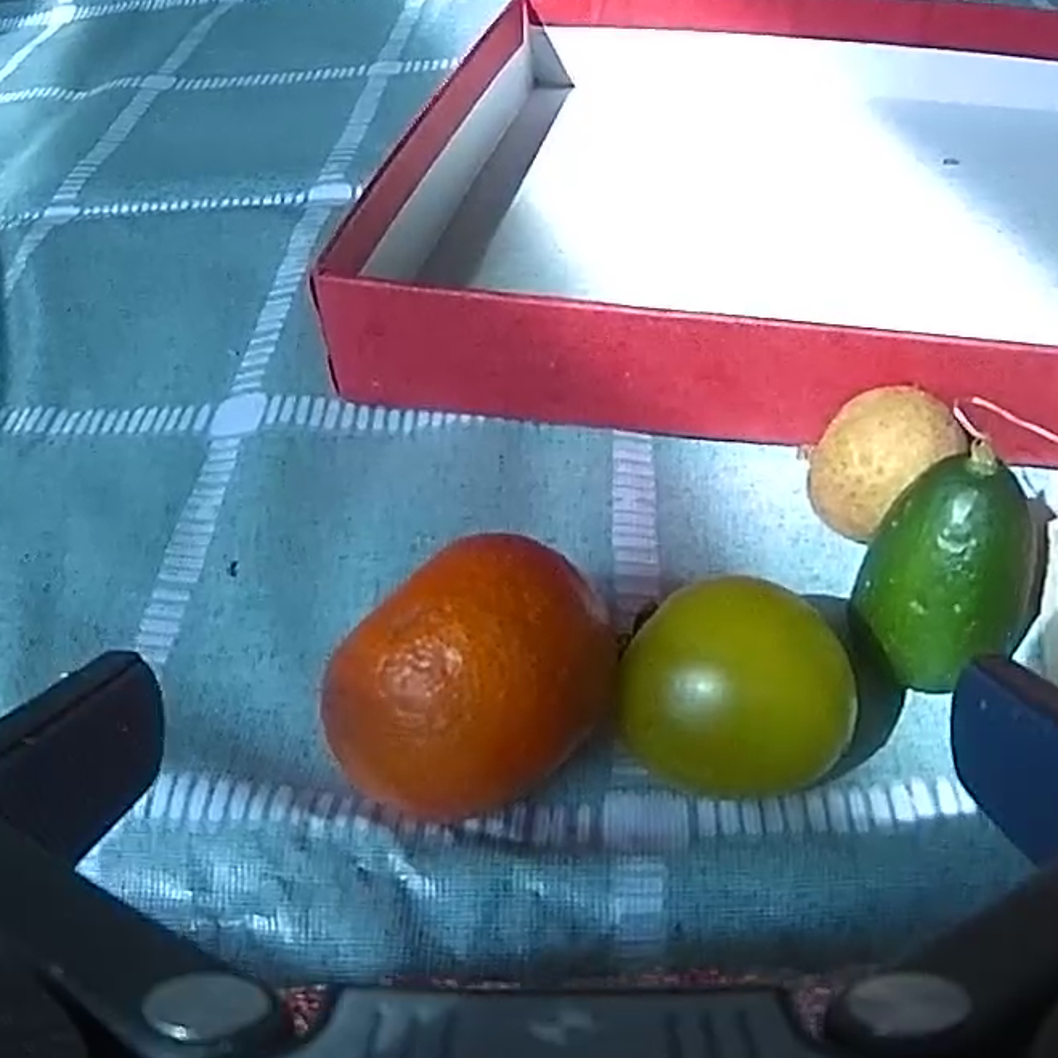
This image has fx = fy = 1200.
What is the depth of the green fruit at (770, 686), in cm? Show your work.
Real size ≈ 3.5 cm
Opposite edges: (618, 686), (854, 686)
Size in pixels = 854 - 618 = 236 px
Depth = focal length × real size / size in pixels = 1200 × 3.5 / 236 = 17.8 cm
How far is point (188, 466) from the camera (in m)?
0.253
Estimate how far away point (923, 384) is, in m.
0.223
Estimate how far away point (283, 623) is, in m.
0.215
